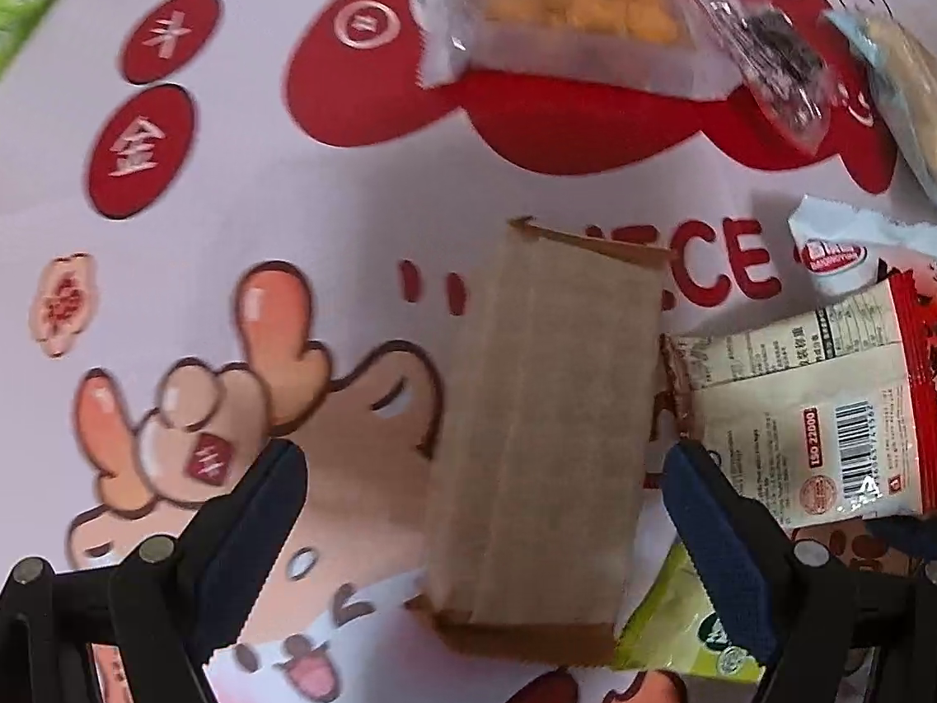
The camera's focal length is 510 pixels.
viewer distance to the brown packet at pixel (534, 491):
13 centimeters
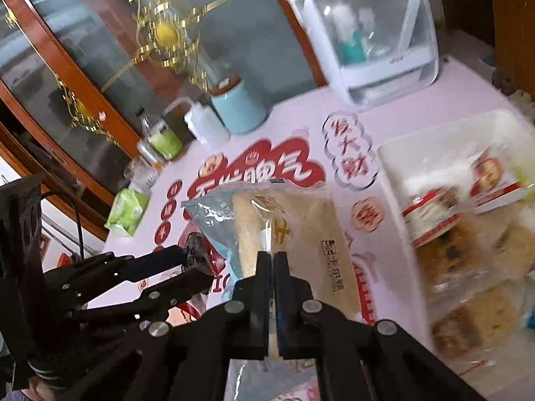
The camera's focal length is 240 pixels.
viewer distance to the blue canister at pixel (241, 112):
57 centimeters
